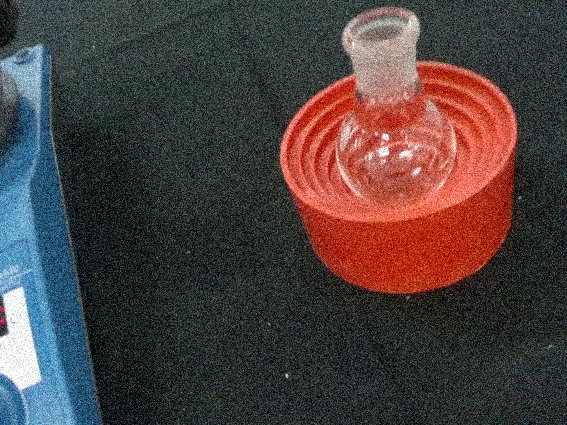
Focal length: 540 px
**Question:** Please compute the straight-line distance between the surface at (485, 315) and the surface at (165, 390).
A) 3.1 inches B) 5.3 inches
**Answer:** B

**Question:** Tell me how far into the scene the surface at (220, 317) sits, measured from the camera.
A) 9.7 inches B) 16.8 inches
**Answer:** A

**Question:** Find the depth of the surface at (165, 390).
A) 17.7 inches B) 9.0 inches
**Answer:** B

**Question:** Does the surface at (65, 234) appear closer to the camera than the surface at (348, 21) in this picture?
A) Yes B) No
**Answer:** A

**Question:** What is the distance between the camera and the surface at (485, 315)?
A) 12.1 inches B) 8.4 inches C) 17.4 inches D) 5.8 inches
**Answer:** B

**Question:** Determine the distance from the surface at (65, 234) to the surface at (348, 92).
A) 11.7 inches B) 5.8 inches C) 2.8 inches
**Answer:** B

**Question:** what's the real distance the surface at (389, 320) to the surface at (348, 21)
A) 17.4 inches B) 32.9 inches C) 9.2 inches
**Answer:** C

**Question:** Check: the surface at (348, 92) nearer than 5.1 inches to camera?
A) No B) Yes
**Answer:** A

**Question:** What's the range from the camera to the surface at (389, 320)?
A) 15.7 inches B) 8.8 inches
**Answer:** B

